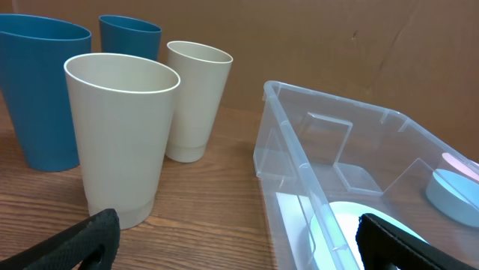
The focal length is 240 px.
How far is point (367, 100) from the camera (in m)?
0.630
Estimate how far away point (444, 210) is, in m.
0.345
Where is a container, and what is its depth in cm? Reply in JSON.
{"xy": [349, 161], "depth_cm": 49.1}
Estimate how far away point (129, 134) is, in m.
0.198
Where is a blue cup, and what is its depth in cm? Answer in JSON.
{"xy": [42, 40], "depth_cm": 22.1}
